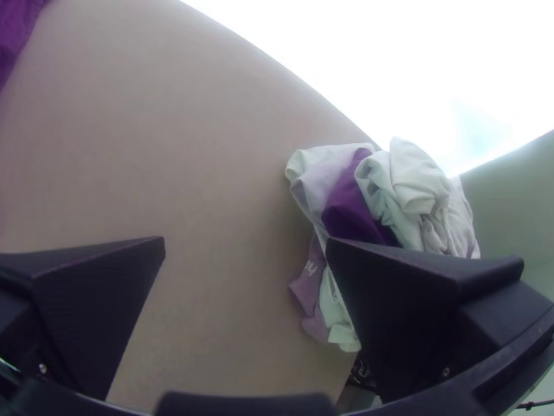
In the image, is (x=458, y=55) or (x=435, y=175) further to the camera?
(x=458, y=55)

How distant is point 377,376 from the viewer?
72 mm

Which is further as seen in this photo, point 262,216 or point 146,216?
point 262,216

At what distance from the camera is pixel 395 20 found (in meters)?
0.448

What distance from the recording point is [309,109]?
45.3cm

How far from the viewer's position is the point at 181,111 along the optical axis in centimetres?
32.5

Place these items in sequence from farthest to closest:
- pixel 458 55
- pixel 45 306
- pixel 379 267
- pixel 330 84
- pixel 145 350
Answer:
pixel 330 84, pixel 458 55, pixel 145 350, pixel 379 267, pixel 45 306

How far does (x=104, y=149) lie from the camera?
0.854 feet

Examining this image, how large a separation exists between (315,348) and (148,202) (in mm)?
305

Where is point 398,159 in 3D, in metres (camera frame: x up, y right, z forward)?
(0.058, 0.160, 0.316)

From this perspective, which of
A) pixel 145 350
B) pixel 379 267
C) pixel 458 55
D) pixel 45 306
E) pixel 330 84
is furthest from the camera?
pixel 330 84

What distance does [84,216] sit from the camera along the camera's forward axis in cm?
23.6

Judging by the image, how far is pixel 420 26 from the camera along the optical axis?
1.416 ft

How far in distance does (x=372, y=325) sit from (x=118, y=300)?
8.0 centimetres

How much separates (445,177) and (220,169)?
0.295 metres

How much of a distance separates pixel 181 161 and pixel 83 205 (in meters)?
0.134

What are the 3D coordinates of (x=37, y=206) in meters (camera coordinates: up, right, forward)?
(-0.009, -0.264, 0.204)

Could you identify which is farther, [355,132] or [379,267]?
[355,132]

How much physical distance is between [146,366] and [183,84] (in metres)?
0.376

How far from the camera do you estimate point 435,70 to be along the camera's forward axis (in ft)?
1.655

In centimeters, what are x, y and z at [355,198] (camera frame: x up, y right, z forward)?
(0.9, 9.0, 29.2)

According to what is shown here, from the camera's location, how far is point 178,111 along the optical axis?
322mm

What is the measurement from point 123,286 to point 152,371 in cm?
24.9
